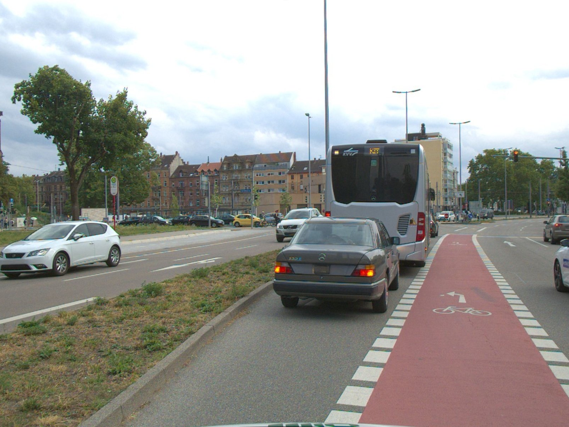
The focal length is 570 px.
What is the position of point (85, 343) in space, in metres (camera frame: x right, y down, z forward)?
(-2.21, 1.37, 6.39)

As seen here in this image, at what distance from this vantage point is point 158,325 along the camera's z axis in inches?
279

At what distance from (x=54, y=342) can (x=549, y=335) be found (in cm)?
606

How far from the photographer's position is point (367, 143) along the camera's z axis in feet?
47.0

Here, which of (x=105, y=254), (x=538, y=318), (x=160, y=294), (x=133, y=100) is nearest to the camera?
(x=538, y=318)

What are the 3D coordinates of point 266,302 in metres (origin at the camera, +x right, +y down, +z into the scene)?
(-0.30, 1.45, 9.79)

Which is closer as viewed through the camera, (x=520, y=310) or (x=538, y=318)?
(x=538, y=318)

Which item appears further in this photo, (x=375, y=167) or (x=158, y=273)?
(x=158, y=273)

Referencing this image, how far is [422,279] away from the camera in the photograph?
44.8ft

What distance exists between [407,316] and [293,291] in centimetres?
176

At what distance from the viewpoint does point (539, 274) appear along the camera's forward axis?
1481 cm

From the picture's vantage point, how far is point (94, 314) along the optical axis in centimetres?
823

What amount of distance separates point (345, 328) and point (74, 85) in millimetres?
34969

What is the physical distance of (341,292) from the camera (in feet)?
27.0

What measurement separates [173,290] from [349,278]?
3.95 m

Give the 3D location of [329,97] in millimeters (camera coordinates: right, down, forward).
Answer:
(1938, -4741, 24672)

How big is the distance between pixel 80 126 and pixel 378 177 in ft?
98.1

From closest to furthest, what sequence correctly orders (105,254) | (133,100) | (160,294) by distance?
1. (160,294)
2. (105,254)
3. (133,100)

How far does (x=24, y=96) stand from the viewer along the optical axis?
126ft

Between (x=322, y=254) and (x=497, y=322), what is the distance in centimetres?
267

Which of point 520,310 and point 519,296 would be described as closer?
point 520,310

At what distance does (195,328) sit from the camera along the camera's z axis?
22.6 feet

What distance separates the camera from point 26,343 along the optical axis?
21.0ft
